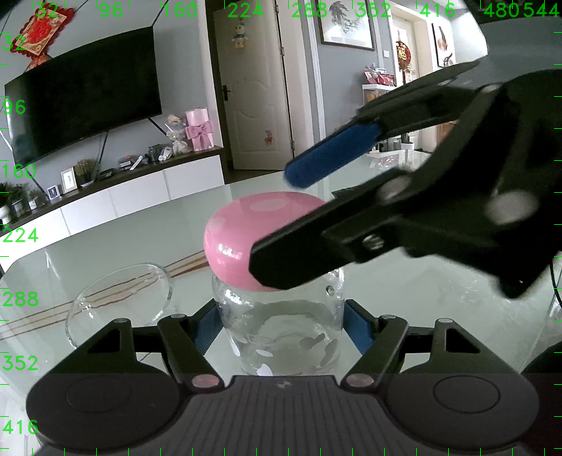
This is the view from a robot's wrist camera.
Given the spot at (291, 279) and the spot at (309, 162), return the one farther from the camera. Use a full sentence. Between the spot at (291, 279) and the spot at (309, 162), the object deeper in the scene is the spot at (309, 162).
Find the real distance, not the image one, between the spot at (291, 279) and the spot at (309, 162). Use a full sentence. Measured point to point, the spot at (291, 279) and the spot at (309, 162) are 7.6 cm apart.
